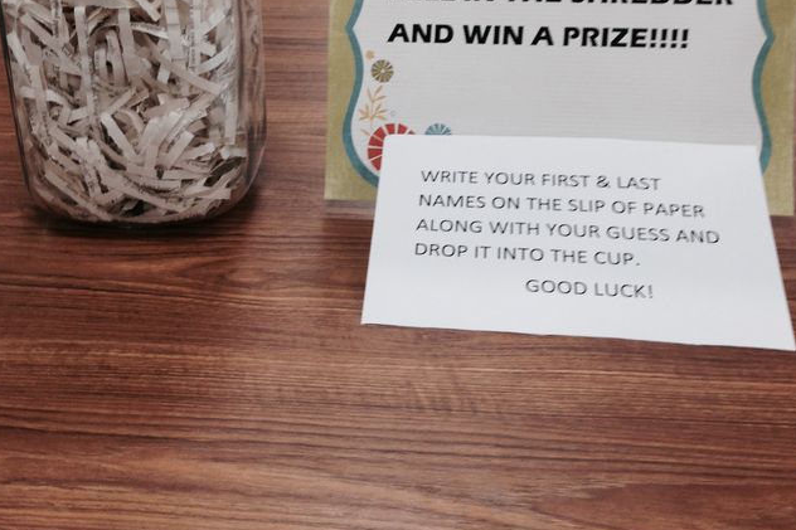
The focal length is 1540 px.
Query: length the paper on desk seen at (578, 241) please
Answer in mm. Leave out the unit.
Result: 235
Query: What's the camera depth reading for the clear glass jar seen at (130, 18), in mm? Leave out the unit.
Result: 869
